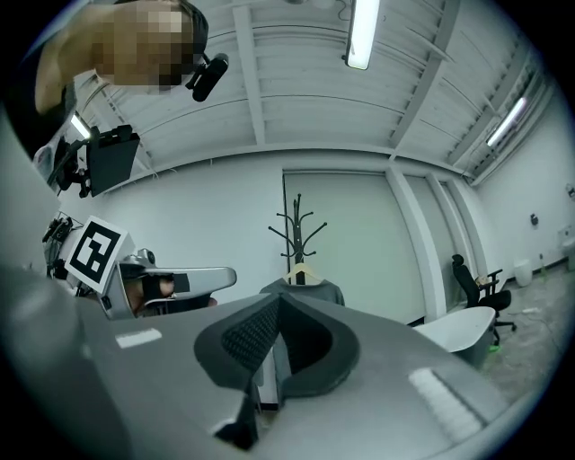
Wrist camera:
Operator: How far back from the lens is the coat rack at pixel (296, 229)?
[a] 0.21m
[b] 1.89m
[c] 0.90m
[d] 0.43m
Robot: [c]
Operator: how far away is the surface at (343, 254) from the camera in this shot
[a] 1.34m
[b] 2.18m
[c] 3.53m
[d] 0.83m
Robot: [a]
Operator: Can you tell me whether the surface at (169, 185) or the surface at (242, 258) is closer to the camera?
[a] the surface at (169, 185)
[b] the surface at (242, 258)
Robot: [b]
Operator: I want to know how far the surface at (172, 167) is from the camera.
[a] 1.55m
[b] 2.80m
Robot: [a]
Operator: So how far away from us is the surface at (394, 155) in this picture?
[a] 6.67m
[b] 3.28m
[c] 1.61m
[d] 13.56m
Robot: [c]
